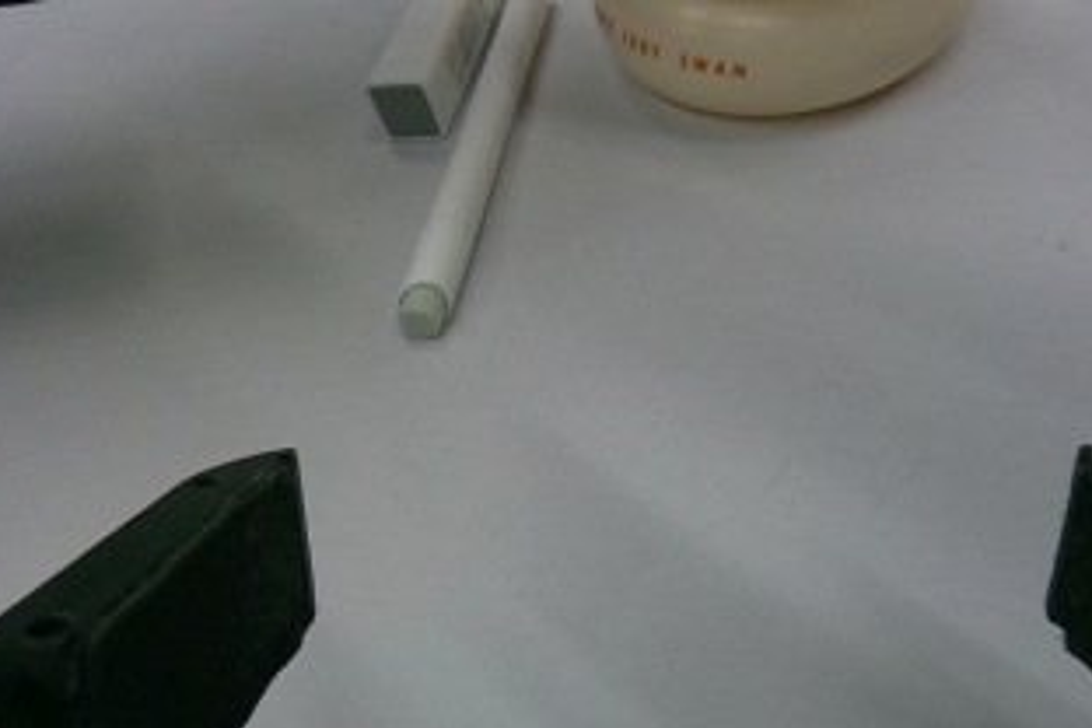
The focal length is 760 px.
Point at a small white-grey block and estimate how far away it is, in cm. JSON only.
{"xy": [432, 71], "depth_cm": 21.1}
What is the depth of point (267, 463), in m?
0.08
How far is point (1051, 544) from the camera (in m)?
0.13
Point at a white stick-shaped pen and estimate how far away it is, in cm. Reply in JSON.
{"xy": [470, 166], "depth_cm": 19.7}
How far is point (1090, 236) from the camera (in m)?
0.16
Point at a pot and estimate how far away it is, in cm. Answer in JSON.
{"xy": [778, 47], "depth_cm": 17.6}
